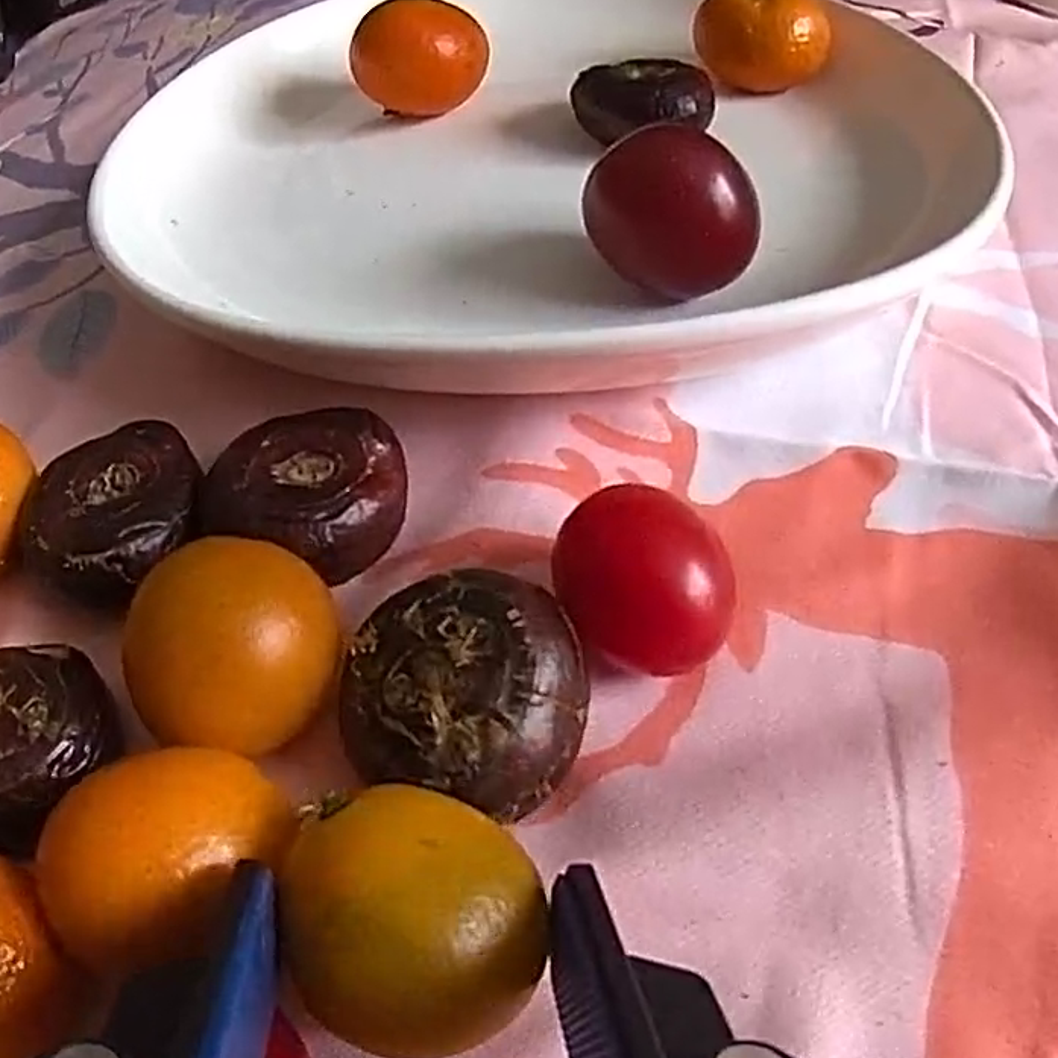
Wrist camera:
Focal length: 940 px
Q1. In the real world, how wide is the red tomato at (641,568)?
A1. Approximately 3.0cm.

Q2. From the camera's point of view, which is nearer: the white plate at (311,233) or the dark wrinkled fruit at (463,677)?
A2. the dark wrinkled fruit

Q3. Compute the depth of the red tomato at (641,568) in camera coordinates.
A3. Estimated at 14.0cm.

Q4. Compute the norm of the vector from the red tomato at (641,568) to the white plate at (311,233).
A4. About 15.7cm.

